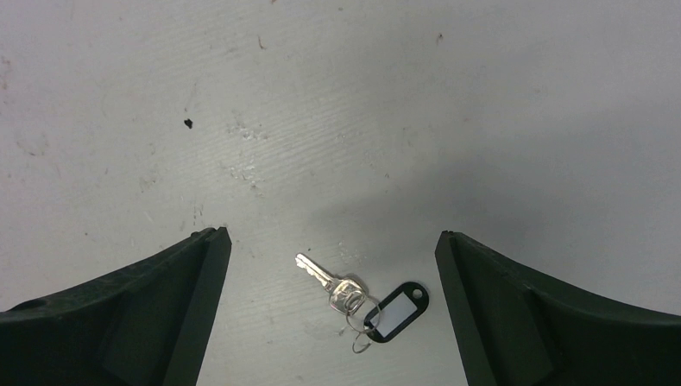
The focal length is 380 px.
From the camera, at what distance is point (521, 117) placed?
9.04 inches

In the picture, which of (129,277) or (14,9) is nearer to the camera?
(129,277)

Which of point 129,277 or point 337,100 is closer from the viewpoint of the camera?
point 129,277

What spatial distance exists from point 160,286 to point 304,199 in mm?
155

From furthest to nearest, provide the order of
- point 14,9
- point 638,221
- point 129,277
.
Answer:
point 14,9, point 638,221, point 129,277

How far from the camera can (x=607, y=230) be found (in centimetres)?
23.2

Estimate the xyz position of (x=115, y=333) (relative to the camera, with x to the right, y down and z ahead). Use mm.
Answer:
(-45, 28, 74)

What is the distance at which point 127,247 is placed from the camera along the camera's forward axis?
0.848 feet

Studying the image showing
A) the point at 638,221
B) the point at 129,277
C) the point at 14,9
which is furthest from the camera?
the point at 14,9

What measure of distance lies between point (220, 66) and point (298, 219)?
112 mm

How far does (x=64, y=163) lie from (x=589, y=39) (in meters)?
0.351

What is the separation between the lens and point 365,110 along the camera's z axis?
0.237 m

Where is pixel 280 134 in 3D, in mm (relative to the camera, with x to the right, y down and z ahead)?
(-39, -38, 243)

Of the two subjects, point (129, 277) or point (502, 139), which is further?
point (502, 139)

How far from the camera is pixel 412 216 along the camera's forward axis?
0.241m

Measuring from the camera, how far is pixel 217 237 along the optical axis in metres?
0.138

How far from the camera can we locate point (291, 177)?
0.803 ft

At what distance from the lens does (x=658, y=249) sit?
0.755 ft

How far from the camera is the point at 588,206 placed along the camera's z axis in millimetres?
231

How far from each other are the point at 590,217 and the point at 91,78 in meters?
0.338

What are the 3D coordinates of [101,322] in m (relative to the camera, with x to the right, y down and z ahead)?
(-0.045, 0.024, 0.069)

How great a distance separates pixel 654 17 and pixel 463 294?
0.223 metres

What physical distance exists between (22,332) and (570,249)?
0.263 m
